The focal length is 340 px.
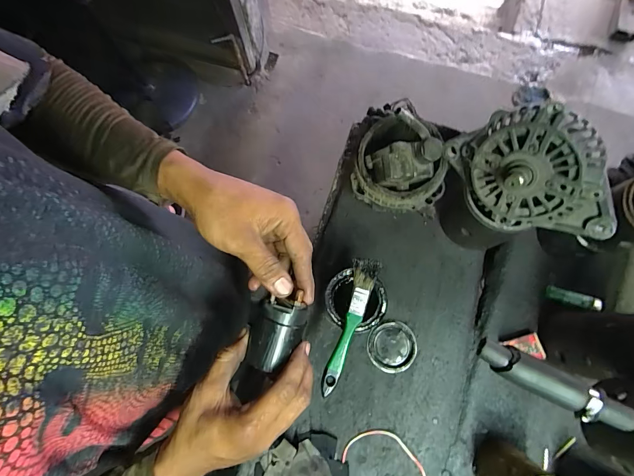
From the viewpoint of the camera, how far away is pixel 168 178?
0.301 meters

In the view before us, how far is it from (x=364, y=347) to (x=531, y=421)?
262 millimetres

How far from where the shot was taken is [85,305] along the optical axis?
9.17 inches

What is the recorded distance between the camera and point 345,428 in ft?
1.678

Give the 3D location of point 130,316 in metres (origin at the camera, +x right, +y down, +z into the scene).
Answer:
(-0.155, 0.066, 0.282)

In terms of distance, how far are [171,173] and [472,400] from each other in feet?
1.696

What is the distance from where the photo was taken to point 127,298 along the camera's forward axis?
27.1cm

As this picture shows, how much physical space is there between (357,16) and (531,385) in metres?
2.315

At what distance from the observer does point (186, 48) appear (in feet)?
5.262

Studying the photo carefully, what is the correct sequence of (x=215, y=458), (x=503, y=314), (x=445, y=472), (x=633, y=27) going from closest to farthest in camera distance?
(x=215, y=458)
(x=445, y=472)
(x=503, y=314)
(x=633, y=27)

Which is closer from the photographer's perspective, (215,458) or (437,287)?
(215,458)

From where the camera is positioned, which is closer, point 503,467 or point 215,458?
point 215,458

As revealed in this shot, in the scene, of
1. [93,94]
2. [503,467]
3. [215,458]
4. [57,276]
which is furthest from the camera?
[503,467]

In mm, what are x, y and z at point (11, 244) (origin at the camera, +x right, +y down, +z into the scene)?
(-168, 3, 187)

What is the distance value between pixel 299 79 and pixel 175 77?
23.60 inches

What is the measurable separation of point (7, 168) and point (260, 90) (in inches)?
62.48

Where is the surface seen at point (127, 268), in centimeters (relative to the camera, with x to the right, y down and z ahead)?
(-15.4, 2.5, 27.5)

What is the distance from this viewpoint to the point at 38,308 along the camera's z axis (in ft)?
0.655

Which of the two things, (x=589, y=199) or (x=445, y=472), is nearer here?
(x=589, y=199)

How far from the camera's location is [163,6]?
4.468 ft

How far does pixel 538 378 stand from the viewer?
28.9 cm

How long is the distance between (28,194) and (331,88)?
166.5 cm

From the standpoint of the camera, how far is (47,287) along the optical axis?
20.4cm
